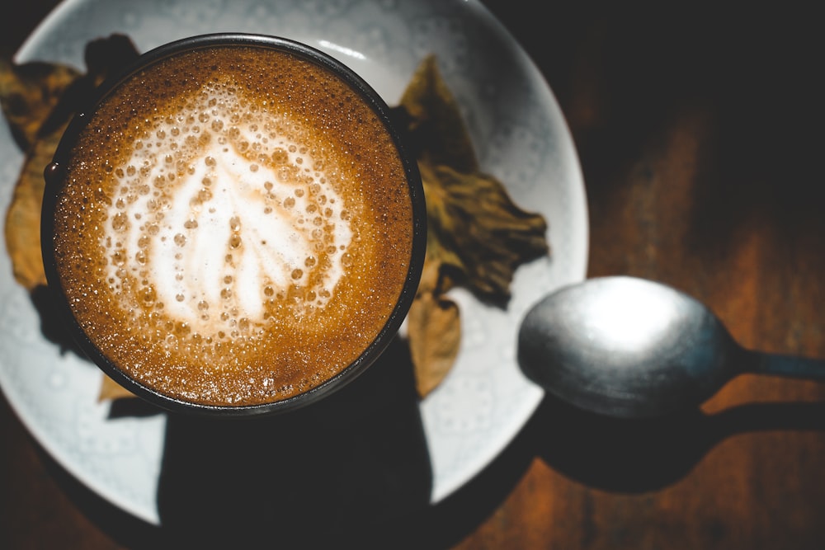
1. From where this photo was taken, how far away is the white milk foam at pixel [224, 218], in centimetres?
It's about 17.3 centimetres away.
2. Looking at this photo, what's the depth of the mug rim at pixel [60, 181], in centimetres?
About 16.6 centimetres.
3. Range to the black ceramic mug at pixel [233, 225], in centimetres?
Looks like 17.3 centimetres.
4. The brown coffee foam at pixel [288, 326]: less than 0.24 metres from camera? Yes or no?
yes
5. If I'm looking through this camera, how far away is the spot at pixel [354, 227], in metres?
It's 0.171 metres away.
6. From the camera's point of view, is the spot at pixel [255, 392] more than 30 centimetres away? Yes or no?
no
